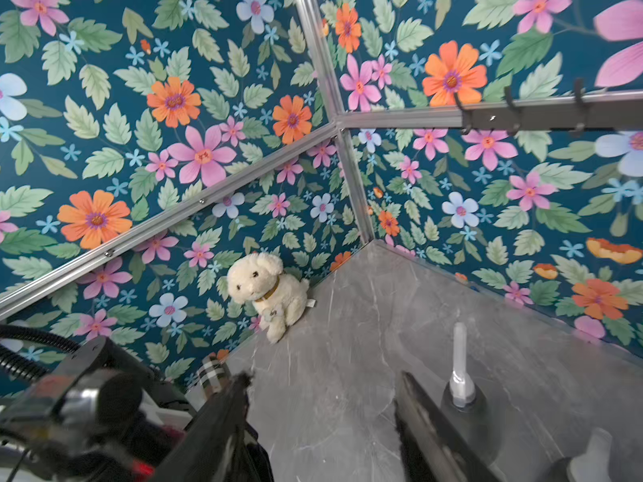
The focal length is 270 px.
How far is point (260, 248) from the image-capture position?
0.78 m

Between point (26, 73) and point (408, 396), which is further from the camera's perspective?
point (26, 73)

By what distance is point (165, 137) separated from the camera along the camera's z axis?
572 mm

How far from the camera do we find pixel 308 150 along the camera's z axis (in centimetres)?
77.8

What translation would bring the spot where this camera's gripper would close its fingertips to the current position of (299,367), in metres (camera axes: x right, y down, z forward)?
(-0.051, 0.235, 0.560)

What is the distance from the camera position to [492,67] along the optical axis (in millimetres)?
430

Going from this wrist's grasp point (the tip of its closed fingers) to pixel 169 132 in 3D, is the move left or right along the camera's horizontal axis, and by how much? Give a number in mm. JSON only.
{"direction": "left", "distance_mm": 329}

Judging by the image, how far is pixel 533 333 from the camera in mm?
558

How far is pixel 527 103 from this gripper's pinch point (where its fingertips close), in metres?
0.50

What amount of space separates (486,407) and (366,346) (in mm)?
292

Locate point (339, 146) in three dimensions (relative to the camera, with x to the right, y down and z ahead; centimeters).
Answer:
(5.4, -26.5, 81.1)

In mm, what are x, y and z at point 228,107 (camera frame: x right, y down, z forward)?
(-220, -295, 626)

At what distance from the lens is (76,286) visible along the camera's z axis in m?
0.56

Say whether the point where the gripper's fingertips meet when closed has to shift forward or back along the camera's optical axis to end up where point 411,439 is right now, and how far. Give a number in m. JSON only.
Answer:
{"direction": "back", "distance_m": 0.020}

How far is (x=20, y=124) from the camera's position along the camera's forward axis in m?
0.45

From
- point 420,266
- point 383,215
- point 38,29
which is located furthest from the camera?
point 383,215

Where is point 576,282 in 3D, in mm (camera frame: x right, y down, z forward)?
(463, 70, 509)

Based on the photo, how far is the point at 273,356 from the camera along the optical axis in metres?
0.70

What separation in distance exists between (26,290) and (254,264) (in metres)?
0.44

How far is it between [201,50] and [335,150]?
0.42 m

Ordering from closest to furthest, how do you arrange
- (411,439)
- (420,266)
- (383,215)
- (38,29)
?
1. (411,439)
2. (38,29)
3. (420,266)
4. (383,215)

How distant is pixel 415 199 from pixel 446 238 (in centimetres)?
12.1

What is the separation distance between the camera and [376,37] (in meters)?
0.56

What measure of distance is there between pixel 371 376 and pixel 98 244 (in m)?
0.64

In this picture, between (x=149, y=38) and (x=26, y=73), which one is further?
(x=149, y=38)

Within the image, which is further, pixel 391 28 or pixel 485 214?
pixel 485 214

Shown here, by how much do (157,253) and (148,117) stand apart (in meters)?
0.28
